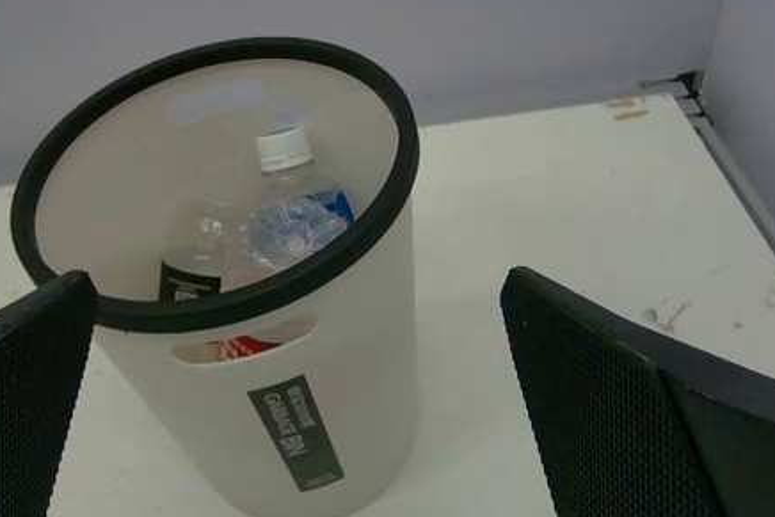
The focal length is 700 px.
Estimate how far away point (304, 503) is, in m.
0.410
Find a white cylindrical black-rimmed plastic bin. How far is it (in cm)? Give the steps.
Position in the image: (299, 429)
Edge pixels: (131, 384), (416, 137)
Size in pixels = sqrt((416 - 131)^2 + (384 - 137)^2) = 377 px
Physical size: about 17.0 cm
Distance = focal length * physical size / size in pixels = 700 * 17.0 / 377 = 31.6 cm
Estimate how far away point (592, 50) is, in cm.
68.2
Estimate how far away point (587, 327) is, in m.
0.106
